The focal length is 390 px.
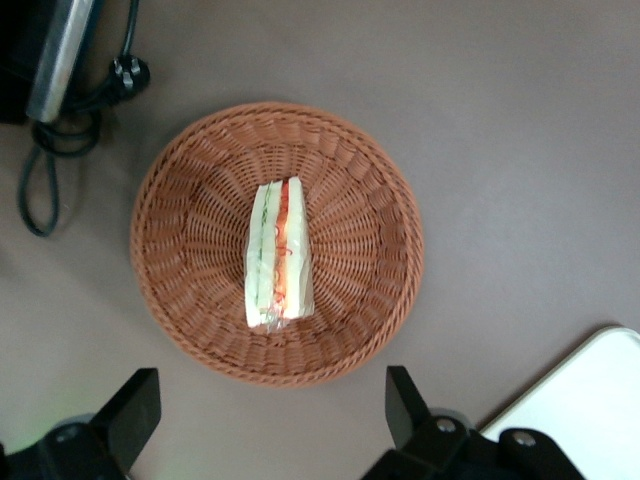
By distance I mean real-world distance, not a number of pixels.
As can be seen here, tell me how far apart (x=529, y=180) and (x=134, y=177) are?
0.43 m

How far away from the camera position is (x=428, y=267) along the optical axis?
0.44 metres

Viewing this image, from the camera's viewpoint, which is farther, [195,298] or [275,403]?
[275,403]

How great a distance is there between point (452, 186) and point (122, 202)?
36.7cm

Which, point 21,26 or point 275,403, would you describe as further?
point 275,403

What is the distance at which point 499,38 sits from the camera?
383mm

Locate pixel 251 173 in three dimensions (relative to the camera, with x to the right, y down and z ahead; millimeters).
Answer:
(-75, -75, 407)

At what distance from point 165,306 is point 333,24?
0.34 m

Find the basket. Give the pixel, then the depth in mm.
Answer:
(363, 240), 420 mm

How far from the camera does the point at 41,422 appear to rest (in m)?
0.51

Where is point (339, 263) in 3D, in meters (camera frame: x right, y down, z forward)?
(0.018, 0.020, 0.422)

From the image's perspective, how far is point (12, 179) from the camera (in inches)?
17.08

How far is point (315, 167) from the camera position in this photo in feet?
1.32

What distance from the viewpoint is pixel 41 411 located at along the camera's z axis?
502 millimetres

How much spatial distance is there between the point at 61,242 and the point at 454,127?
460 millimetres

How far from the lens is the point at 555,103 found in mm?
394

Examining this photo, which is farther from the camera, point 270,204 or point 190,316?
point 190,316

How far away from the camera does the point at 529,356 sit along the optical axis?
459 mm
